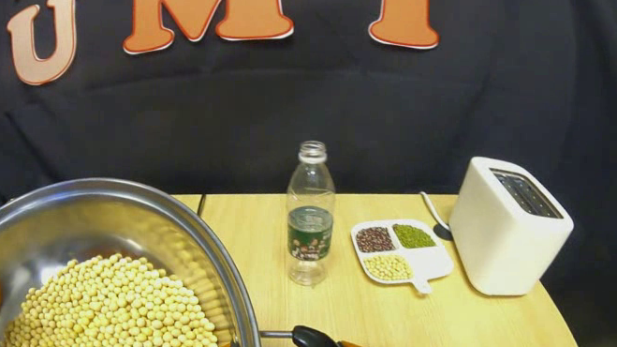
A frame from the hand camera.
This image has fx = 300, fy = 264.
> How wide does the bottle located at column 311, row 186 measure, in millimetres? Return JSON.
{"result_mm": 54}
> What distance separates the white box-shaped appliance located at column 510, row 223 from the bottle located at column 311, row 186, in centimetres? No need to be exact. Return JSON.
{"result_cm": 27}
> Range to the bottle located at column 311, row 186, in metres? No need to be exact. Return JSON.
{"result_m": 0.33}
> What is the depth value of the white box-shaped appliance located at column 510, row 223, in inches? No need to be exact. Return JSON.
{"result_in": 12}
